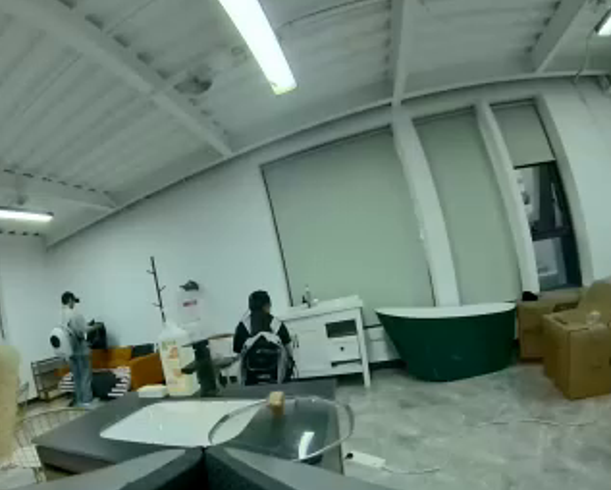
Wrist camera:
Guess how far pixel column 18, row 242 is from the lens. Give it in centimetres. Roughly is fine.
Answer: 346 centimetres
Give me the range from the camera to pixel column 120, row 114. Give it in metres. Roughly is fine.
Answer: 2.30 metres
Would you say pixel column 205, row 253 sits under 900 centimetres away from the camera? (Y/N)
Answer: Y
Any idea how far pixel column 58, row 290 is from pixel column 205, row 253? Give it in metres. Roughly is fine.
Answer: 3.08 metres
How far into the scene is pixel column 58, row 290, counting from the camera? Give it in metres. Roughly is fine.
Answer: 3.87 metres
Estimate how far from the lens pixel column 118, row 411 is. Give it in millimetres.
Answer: 699 millimetres
